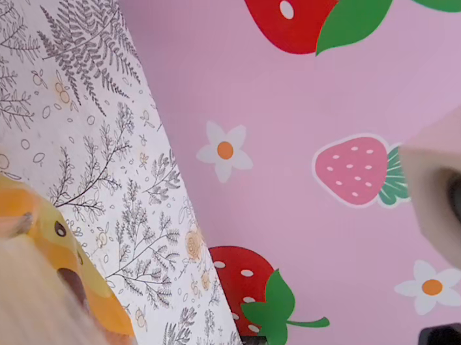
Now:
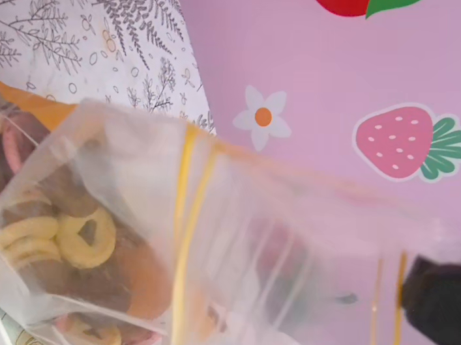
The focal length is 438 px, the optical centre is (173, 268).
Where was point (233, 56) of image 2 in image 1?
[192, 93]
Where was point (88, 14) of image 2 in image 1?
[39, 69]
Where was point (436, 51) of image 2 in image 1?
[384, 85]
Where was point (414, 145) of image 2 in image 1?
[371, 173]
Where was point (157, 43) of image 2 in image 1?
[113, 89]
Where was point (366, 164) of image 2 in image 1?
[327, 192]
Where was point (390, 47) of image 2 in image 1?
[341, 81]
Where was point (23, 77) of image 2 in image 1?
out of view
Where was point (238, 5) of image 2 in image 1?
[194, 45]
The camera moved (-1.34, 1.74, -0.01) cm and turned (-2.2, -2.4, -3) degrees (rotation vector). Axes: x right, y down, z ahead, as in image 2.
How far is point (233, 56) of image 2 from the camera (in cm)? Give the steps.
In image 1: (192, 93)
Lens distortion: small, but non-square pixels can throw off triangulation
Depth: about 44.5 cm
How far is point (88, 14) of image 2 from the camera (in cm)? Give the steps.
In image 1: (39, 69)
Lens distortion: small, but non-square pixels can throw off triangulation
Depth: about 27.7 cm
